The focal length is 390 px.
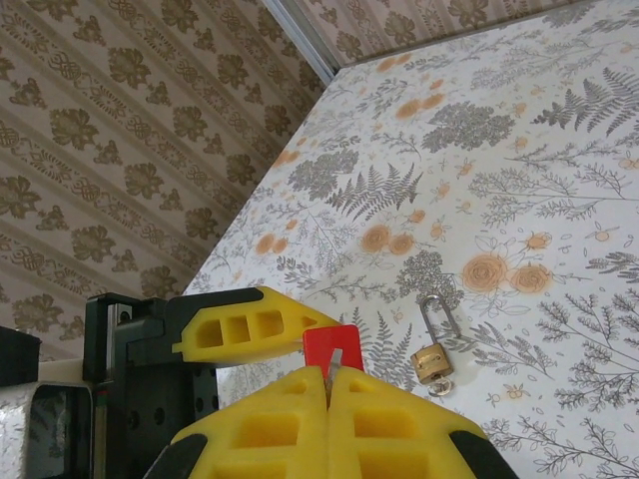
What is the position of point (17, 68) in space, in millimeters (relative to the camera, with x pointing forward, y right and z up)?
(578, -457, 256)

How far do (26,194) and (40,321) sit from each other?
21.3cm

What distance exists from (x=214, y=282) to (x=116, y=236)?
0.21 meters

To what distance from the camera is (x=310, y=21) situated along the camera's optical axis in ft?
2.73

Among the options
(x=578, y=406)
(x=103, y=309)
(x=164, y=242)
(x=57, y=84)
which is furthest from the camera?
(x=164, y=242)

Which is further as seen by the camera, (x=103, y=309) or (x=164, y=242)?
(x=164, y=242)

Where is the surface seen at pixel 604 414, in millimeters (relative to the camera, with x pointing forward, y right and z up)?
(254, 186, -115)

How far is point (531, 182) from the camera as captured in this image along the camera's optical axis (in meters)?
0.39

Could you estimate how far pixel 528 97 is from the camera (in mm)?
457

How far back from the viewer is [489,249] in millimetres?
374

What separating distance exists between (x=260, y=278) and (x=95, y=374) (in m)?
0.43

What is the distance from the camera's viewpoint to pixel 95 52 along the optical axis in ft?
2.08

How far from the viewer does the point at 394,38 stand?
0.75 metres

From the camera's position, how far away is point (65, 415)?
11.6 centimetres

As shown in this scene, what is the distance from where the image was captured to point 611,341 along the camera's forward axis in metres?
0.27

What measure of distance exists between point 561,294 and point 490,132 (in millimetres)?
229

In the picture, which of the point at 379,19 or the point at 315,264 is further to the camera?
the point at 379,19
